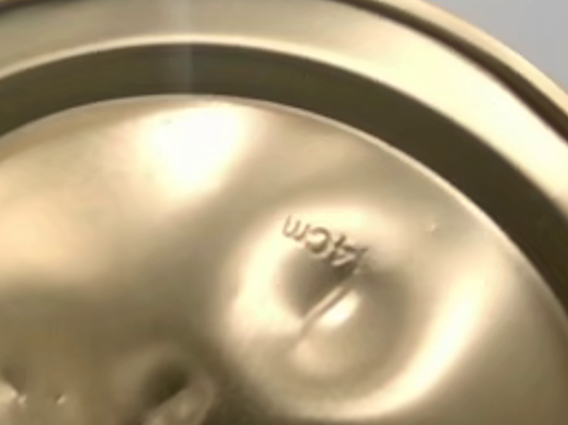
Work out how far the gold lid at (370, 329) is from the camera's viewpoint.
Depth: 6.0 in.
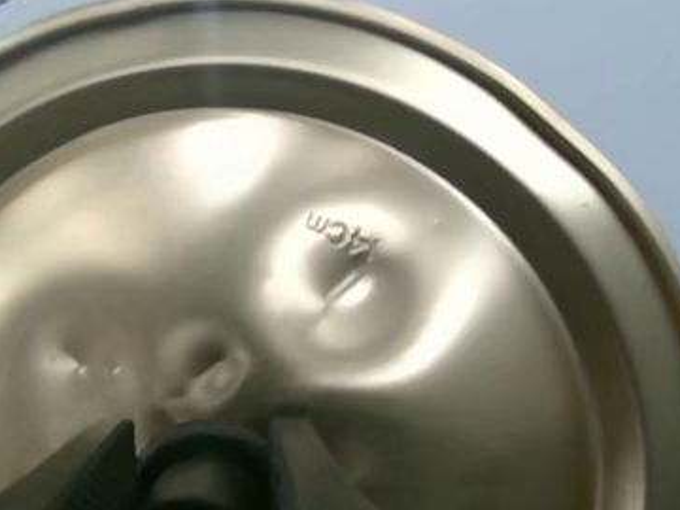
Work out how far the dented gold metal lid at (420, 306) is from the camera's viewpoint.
Depth: 6.0 in.
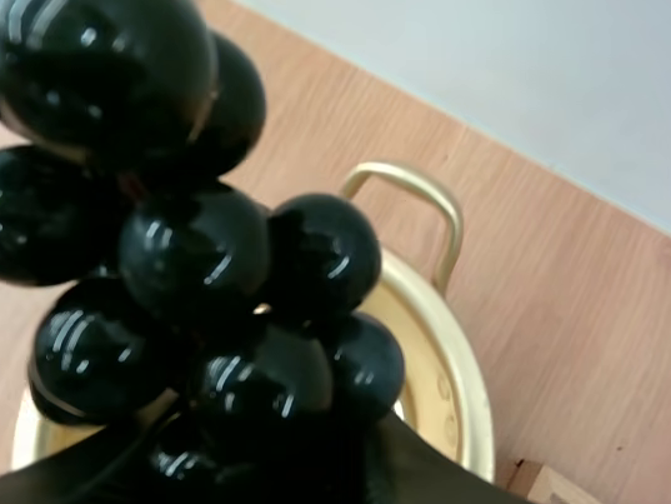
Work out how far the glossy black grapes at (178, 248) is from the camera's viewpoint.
Depth: 2.8 in.
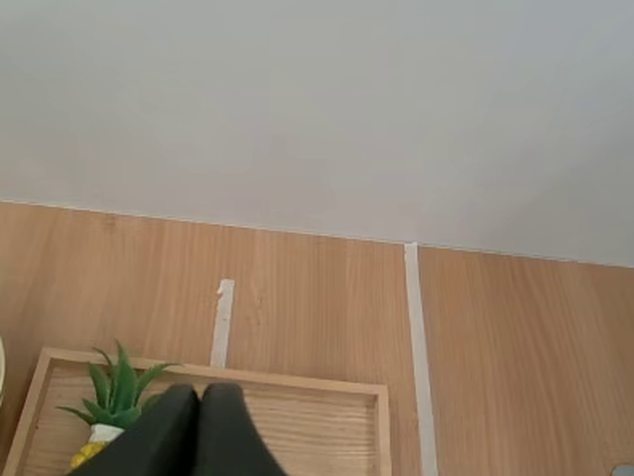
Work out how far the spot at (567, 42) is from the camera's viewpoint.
Depth: 16.0 in.
